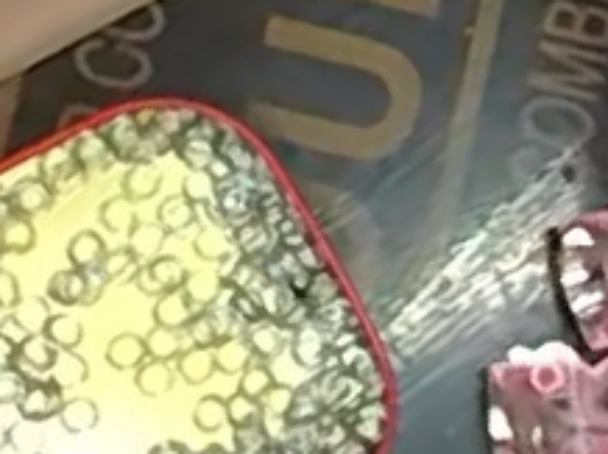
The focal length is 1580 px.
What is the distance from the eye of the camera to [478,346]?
350 mm

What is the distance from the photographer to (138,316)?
0.351 m

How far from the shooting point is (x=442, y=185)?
1.157 feet

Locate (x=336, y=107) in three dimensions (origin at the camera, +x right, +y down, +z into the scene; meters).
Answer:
(0.007, -0.027, 0.354)

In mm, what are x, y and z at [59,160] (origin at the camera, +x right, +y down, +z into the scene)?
(-53, -15, 352)

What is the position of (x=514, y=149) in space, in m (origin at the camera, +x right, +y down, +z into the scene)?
(0.047, -0.017, 0.352)

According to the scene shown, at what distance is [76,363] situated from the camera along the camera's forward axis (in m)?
0.349

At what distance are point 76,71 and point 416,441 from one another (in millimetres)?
111

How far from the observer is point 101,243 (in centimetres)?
35.2

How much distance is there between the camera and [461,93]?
0.354 metres

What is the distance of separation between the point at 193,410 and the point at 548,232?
8.7 cm

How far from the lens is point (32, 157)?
35.1 centimetres

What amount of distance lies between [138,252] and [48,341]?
2.7 centimetres

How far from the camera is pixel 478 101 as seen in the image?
0.354m

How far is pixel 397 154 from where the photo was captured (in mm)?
353

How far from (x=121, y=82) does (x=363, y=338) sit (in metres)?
0.078

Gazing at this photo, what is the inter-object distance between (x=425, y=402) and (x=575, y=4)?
96 mm

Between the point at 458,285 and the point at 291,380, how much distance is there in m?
0.042
